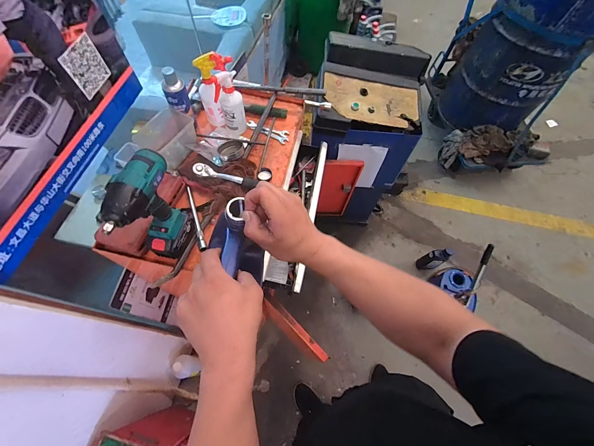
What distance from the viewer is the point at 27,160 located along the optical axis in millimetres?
540

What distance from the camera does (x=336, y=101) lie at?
1.068 metres

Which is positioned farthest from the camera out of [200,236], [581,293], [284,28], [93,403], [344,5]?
[284,28]

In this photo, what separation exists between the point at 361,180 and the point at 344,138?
28.2 cm

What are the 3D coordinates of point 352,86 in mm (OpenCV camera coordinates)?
(224, -551, 1097)

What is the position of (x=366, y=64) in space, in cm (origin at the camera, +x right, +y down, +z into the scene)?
(29.7, -67.5, 115.3)

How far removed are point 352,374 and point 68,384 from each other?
1.178 metres

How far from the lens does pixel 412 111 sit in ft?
3.573

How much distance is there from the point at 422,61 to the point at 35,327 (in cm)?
146.6

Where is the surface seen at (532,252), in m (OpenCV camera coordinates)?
(1.424, 0.181, 1.642)

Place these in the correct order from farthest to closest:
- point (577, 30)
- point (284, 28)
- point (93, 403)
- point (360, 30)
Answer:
point (360, 30)
point (284, 28)
point (577, 30)
point (93, 403)

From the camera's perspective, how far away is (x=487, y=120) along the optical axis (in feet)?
5.533

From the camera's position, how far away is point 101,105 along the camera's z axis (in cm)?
68.1

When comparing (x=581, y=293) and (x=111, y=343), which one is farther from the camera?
(x=581, y=293)

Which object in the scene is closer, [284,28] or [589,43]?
[589,43]

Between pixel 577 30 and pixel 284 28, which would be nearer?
pixel 577 30

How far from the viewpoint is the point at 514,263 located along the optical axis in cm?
162.5

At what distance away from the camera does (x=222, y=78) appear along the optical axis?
748 millimetres

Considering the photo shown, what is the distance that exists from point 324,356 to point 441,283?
2.411 ft

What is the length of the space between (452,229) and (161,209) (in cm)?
173.7

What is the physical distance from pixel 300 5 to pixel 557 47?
1596mm

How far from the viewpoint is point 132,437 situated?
34.40 inches

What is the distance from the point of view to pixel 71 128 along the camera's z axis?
616mm
